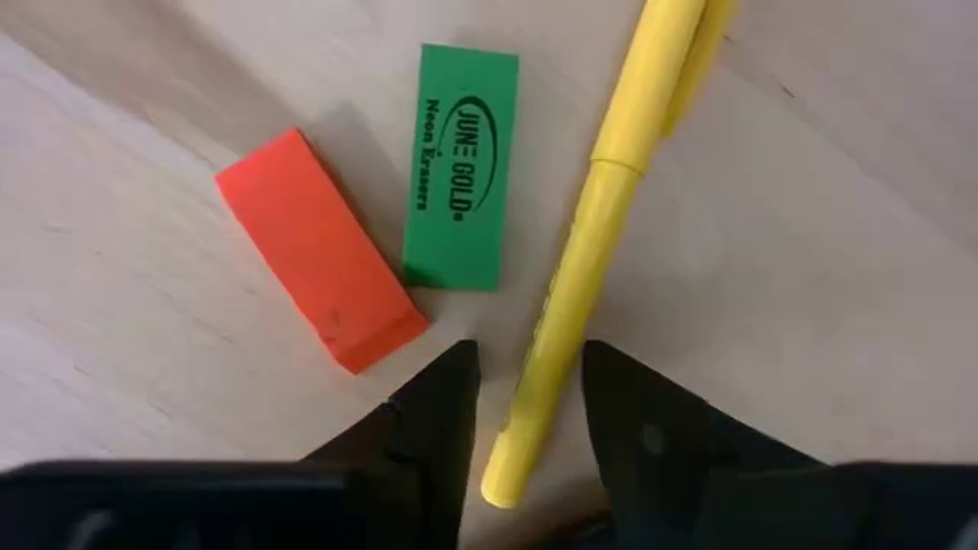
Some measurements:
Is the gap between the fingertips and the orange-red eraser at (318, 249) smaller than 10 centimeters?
Yes.
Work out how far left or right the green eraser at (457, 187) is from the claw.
Approximately 1.7 centimeters to the left.
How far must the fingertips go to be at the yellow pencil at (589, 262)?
Estimated at 2.7 centimeters.
